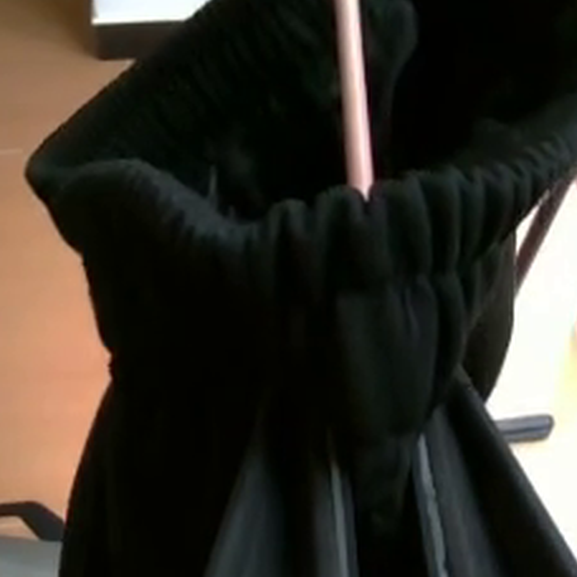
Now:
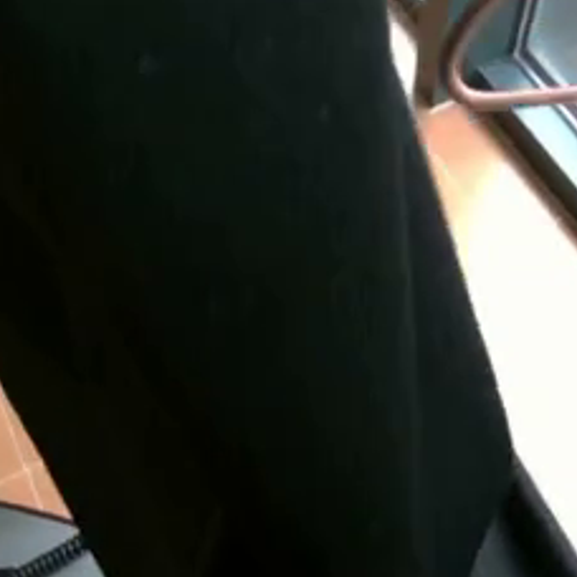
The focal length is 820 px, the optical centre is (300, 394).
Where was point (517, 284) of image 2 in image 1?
out of view
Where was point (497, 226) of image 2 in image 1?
out of view
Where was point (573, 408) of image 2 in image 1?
out of view
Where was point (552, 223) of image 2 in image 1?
out of view
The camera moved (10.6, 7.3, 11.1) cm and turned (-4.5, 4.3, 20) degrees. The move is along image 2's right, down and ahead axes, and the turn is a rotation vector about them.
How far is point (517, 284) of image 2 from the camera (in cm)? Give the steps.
Match in image 1: out of view, so can't triangulate
Depth: about 130.6 cm
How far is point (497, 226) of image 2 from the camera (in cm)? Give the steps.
Match in image 1: out of view, so can't triangulate
Depth: about 135.1 cm
